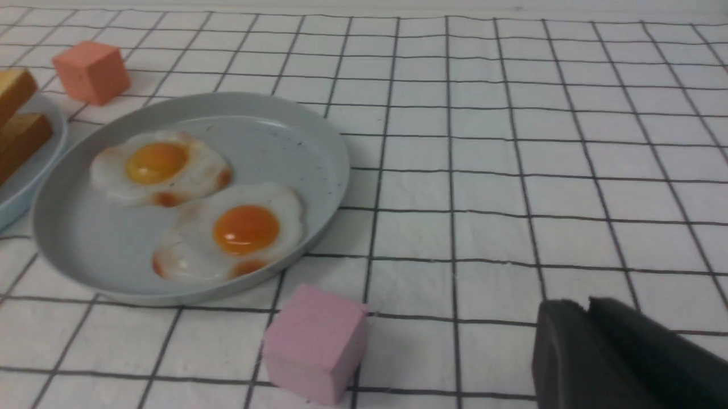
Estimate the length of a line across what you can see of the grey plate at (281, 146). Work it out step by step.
Real size: about 18.4 cm
Opposite edges: (34, 234), (348, 164)
Apparent size = sqrt((348 - 34)^2 + (234 - 164)^2) = 322 px
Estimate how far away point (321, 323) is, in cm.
22.5
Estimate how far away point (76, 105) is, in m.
0.41
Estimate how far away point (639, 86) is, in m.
0.43
